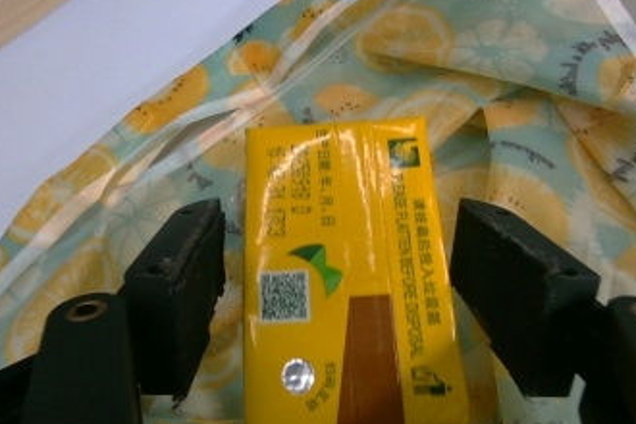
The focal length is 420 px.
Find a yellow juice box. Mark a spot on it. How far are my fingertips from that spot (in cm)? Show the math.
Where the fingertips would meet: at (338, 230), depth: about 11.4 cm
Yellow juice box: at (351, 371), depth: about 7.5 cm
Forward = object depth - fingertip depth = 7.5 - 11.4 = -3.9 cm
Right of the fingertips: about -0.1 cm
Down from the fingertips: about 2.3 cm
Total distance = sqrt(forward^2 + right^2 + down^2) = sqrt((-3.9)^2 + (-0.1)^2 + 2.3^2) = 4.5 cm
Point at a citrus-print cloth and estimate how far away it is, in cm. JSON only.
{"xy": [590, 114], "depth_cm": 16.3}
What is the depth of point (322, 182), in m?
0.088
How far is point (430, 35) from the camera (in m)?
0.193
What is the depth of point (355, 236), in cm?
8.3
